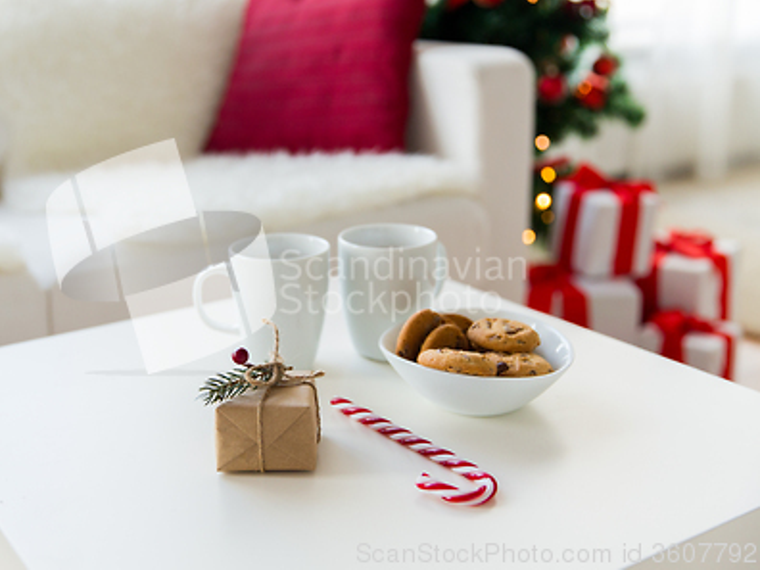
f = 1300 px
Work out how far the white ceramic bowl is from the camera's viewpoint. Report lengths in inches. Digits only.
Answer:
40.2
Give me the depth of the red cushion at (325,64). Report lengths in inches. Digits only.
Answer:
72.8
Distance from the candy cane at (428,453) to the red cushion at (325,64) (inches)? Digits only.
Answer:
37.4
